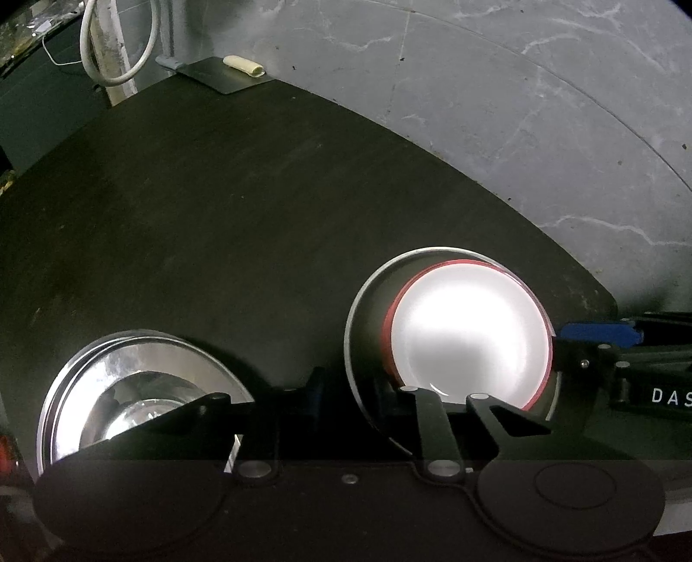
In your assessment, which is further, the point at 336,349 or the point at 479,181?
the point at 479,181

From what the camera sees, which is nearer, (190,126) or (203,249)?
(203,249)

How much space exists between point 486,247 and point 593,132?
14.8 cm

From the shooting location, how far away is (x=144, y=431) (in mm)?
67

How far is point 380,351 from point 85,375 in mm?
182

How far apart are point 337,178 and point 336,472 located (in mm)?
267

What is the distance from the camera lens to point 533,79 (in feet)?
0.635

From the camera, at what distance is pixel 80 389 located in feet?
0.476

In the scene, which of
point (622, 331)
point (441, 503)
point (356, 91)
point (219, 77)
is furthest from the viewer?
point (219, 77)

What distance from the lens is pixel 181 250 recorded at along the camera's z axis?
0.753ft

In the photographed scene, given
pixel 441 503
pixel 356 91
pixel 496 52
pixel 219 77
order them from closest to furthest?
1. pixel 441 503
2. pixel 496 52
3. pixel 356 91
4. pixel 219 77

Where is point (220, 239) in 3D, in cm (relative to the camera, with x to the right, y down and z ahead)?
(-10.2, -4.6, 23.8)

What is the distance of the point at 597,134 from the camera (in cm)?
18.5

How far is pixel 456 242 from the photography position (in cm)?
26.0

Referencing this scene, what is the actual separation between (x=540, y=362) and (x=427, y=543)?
13.6cm

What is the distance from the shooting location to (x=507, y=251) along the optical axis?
0.263 metres

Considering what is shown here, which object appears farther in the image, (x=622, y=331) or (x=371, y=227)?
(x=371, y=227)

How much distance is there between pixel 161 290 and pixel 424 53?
1.030 ft

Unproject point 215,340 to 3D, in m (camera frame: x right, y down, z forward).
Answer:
(-0.089, 0.028, 0.200)

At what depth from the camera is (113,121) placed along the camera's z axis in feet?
1.056

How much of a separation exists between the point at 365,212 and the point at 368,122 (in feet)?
0.489

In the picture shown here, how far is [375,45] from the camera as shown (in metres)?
0.264

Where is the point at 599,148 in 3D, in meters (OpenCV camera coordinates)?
(0.211, -0.127, 0.192)
